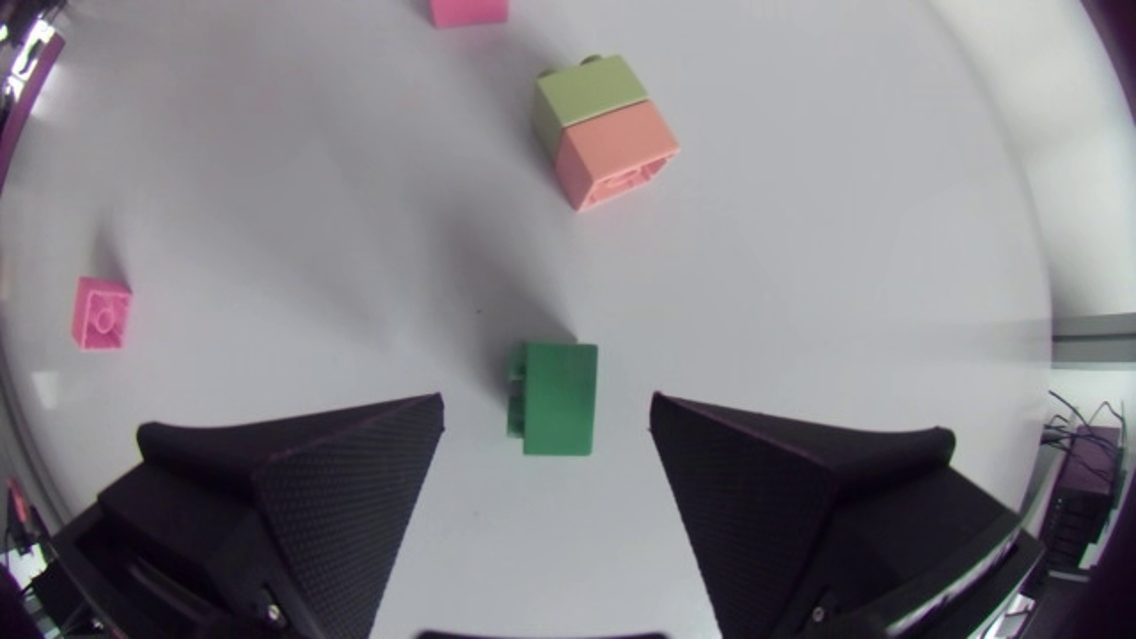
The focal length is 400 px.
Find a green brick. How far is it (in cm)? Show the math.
Position in the image: (560, 400)
Endpoints: (552, 343), (552, 455)
Apparent size = 455 - 343 = 112 px
True size ≈ 3.1 cm
Depth = focal length * true size / apparent size = 400 * 3.1 / 112 = 11.1 cm
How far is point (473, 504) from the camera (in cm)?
13.1
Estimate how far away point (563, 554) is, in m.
0.132
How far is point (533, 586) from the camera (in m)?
0.130
